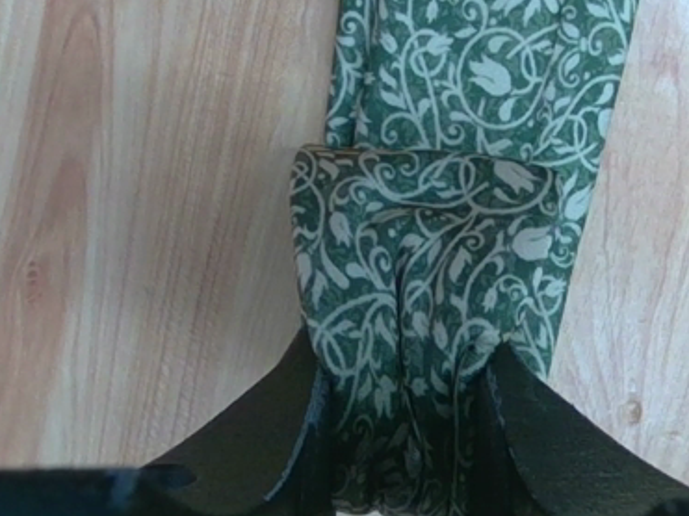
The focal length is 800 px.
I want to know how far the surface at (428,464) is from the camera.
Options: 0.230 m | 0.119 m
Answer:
0.119 m
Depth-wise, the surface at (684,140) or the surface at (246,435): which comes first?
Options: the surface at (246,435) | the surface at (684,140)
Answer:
the surface at (246,435)
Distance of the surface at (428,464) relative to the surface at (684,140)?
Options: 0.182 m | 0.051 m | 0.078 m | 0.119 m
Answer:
0.078 m
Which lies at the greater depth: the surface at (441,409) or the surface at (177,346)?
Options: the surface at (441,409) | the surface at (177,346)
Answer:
the surface at (177,346)
